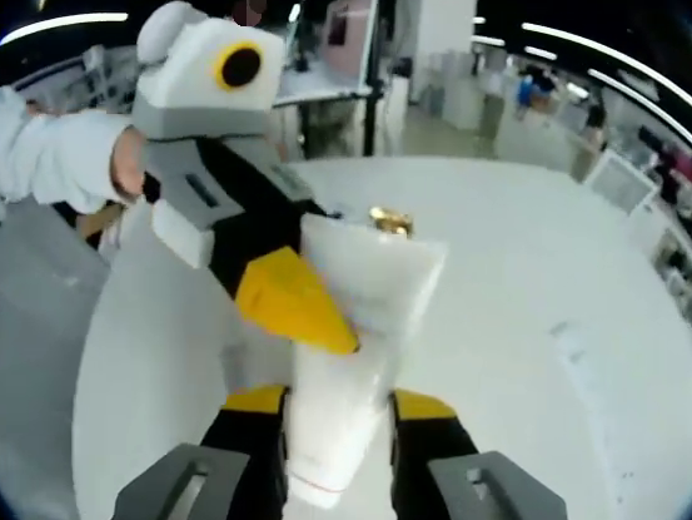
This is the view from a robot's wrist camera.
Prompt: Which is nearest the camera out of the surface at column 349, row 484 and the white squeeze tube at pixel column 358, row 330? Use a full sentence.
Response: Of the surface at column 349, row 484 and the white squeeze tube at pixel column 358, row 330, the shallower in depth is the white squeeze tube at pixel column 358, row 330.

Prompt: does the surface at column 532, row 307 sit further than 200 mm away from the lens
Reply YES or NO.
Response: YES

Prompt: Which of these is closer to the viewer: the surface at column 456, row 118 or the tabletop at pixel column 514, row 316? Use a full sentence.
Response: Weighing the surface at column 456, row 118 against the tabletop at pixel column 514, row 316 for camera distance, the nearer is the tabletop at pixel column 514, row 316.

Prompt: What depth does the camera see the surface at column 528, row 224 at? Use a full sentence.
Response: The surface at column 528, row 224 lies at roughly 398 mm from the camera.

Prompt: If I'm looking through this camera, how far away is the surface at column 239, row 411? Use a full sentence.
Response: The surface at column 239, row 411 appears at a camera distance of 80 mm.

